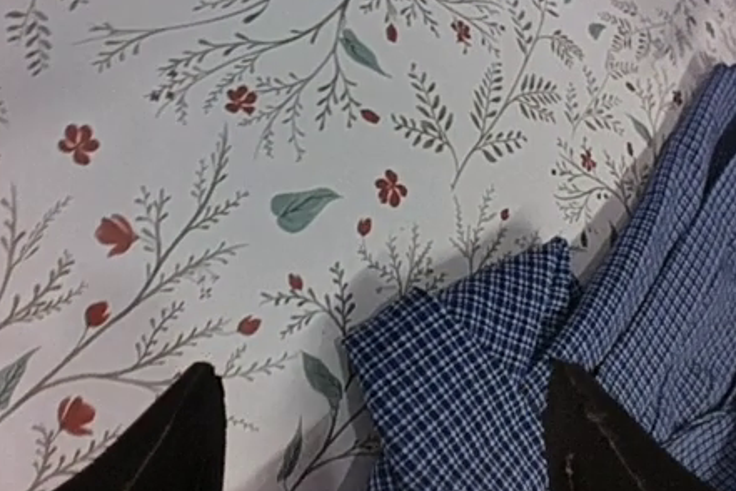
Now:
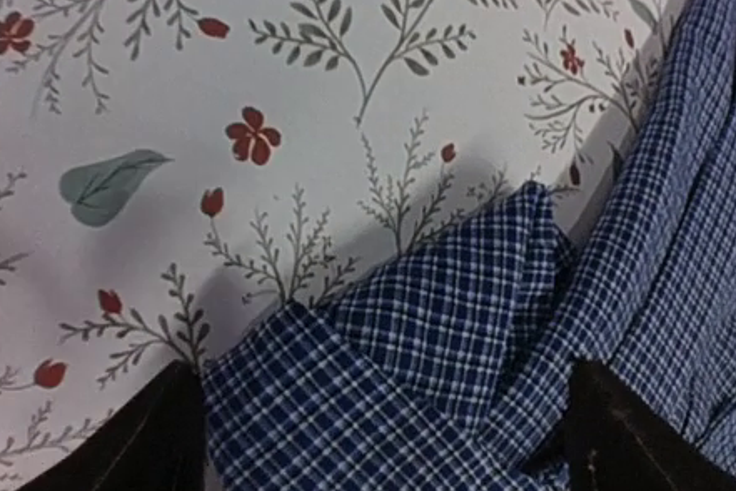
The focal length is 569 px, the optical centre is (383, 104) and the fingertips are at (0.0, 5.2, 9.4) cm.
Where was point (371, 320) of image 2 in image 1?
[461, 305]
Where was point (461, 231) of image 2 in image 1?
[514, 261]
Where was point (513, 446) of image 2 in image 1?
[537, 403]
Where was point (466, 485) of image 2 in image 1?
[510, 418]
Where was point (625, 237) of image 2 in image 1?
[615, 280]
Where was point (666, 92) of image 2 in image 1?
[652, 189]
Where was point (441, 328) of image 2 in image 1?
[501, 315]
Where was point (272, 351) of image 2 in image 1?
[405, 316]
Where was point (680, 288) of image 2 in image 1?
[652, 323]
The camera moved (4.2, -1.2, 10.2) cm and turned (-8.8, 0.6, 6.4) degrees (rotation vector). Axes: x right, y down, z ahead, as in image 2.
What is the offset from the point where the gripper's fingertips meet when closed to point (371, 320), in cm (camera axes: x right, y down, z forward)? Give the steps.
Match in image 1: (461, 305)
Lens distortion: small
With the camera's turn undone = (461, 305) rotated by (8.8, -0.6, -6.4) degrees = (468, 202)
Parallax in y = 202 - 320 = -118 px
Pixels from centre = 202 - 104 = 98 px
Depth = (focal length * move down - pixels from centre * move ahead) / parallax = (569 * (-1.2) - 98 * 10.2) / (-118) = (-682.8 - 999.6) / (-118) = -1682.4 / (-118) = 14.3 cm
Right of the camera ~ -0.3 cm
Down from the camera ~ 5.7 cm
Offset = (right, down, depth) - fingertips = (-0.3, 5.7, 14.3) - (0.0, 5.2, 9.4) = (-0.3, 0.5, 4.9) cm
Would closing now pinch that exact spot? no
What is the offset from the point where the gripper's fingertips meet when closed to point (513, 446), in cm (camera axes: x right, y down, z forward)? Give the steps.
Match in image 1: (537, 403)
Lens distortion: significant, but it mostly cancels in the depth
With the camera's turn undone = (537, 403) rotated by (8.8, -0.6, -6.4) degrees = (547, 282)
Parallax in y = 282 - 446 = -164 px
Pixels from centre = 282 - 104 = 178 px
Depth = (focal length * move down - pixels from centre * move ahead) / parallax = (569 * (-1.2) - 178 * 10.2) / (-164) = (-682.8 - 1815.6) / (-164) = -2498.4 / (-164) = 15.2 cm
Right of the camera ~ 4.0 cm
Down from the camera ~ 10.6 cm
Offset = (right, down, depth) - fingertips = (4.0, 10.6, 15.2) - (0.0, 5.2, 9.4) = (4.0, 5.4, 5.8) cm
Would closing now pinch that exact spot? no
